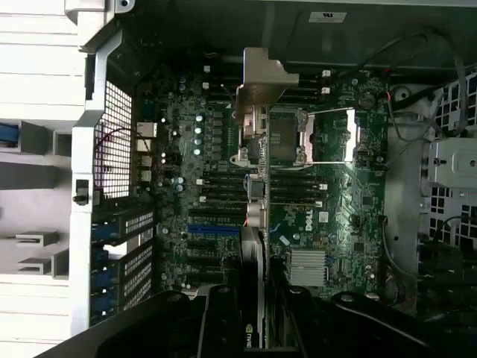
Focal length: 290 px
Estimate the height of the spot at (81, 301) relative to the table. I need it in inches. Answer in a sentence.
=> Relative to the table, the height of the spot at (81, 301) is 6.4 in.
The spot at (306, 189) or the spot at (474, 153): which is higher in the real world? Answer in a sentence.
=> Of the spot at (306, 189) and the spot at (474, 153), the spot at (474, 153) is higher.
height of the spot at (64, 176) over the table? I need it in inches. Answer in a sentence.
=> Relative to the table, the height of the spot at (64, 176) is 0.0 in.
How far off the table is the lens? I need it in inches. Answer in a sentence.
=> The camera is 15.0 in above the table.
